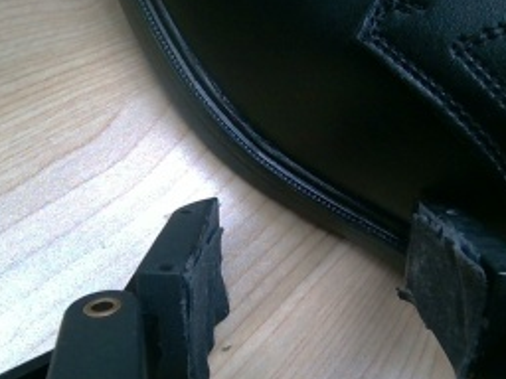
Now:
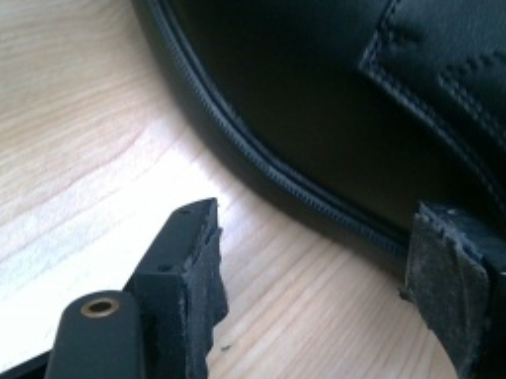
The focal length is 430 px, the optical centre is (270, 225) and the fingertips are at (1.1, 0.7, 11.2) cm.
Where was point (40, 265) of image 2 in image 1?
[5, 262]
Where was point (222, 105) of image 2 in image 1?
[206, 83]
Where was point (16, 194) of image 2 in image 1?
out of view
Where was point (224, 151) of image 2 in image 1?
[209, 134]
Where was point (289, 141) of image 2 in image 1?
[280, 123]
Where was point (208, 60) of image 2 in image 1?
[188, 30]
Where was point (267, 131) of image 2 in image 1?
[256, 112]
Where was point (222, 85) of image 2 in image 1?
[204, 60]
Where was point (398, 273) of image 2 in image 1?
[398, 267]
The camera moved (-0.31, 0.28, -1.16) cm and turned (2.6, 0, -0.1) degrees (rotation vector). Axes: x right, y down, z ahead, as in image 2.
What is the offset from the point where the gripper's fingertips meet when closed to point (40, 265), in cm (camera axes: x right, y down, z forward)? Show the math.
Same point in image 1: (5, 262)
Lens distortion: small
With the camera's turn undone = (5, 262) rotated by (-2.6, 0, 0.1) degrees = (4, 281)
Disparity in x = 4 - 40 = -36 px
Pixels from centre = 4 - 270 = -266 px
Depth = (focal length · move right - pixels from centre · move ahead) / disparity = (430 · (-0.31) - (-266) · (-1.16)) / (-36) = (-133.3 - 308.56) / (-36) = -441.86 / (-36) = 12.3 cm
Right of the camera = (x - centre x) · depth / focal length = (40 - 270) · 12.3 / 430 = -6.6 cm
Down from the camera = (y - centre y) · depth / focal length = (265 - 225) · 12.3 / 430 = 1.1 cm
From the fingertips = (right, down, depth) - fingertips = (-6.6, 1.1, 12.3) - (1.1, 0.7, 11.2) = (-7.7, 0.4, 1.1) cm
Would closing now pinch that exact spot? no
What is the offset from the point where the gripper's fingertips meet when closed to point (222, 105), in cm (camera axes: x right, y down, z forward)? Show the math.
Same point in image 1: (206, 83)
Lens distortion: small
With the camera's turn undone = (206, 83) rotated by (-2.6, 0, 0.1) degrees = (207, 104)
Disparity in x = 207 - 222 = -15 px
Pixels from centre = 207 - 270 = -63 px
Depth = (focal length · move right - pixels from centre · move ahead) / disparity = (430 · (-0.31) - (-63) · (-1.16)) / (-15) = (-133.3 - 73.08) / (-15) = -206.38 / (-15) = 13.8 cm
Right of the camera = (x - centre x) · depth / focal length = (222 - 270) · 13.8 / 430 = -1.5 cm
Down from the camera = (y - centre y) · depth / focal length = (105 - 225) · 13.8 / 430 = -3.9 cm
From the fingertips = (right, down, depth) - fingertips = (-1.5, -3.9, 13.8) - (1.1, 0.7, 11.2) = (-2.6, -4.6, 2.6) cm
Would closing now pinch that exact spot? no
